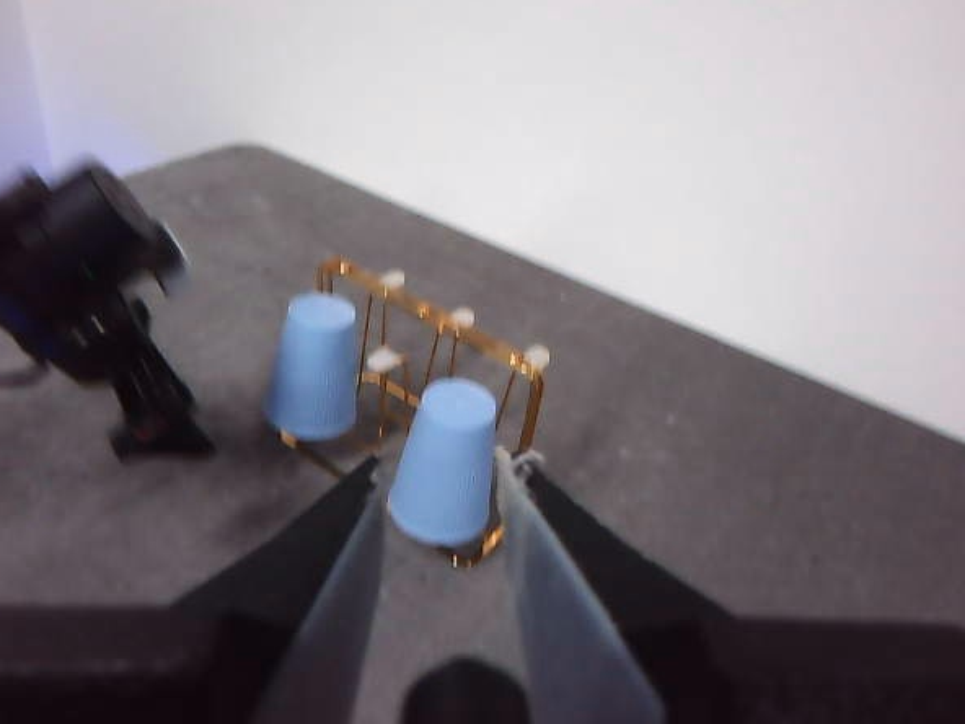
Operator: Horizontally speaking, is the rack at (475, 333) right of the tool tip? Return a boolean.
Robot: True
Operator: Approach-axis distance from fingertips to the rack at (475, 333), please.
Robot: 42 cm.
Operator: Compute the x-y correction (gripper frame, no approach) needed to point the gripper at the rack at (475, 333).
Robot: Right: 1 cm, then down: 14 cm.
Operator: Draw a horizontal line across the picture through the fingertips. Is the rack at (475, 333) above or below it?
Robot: Above.
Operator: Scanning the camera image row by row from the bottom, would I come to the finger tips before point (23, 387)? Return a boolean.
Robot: True.
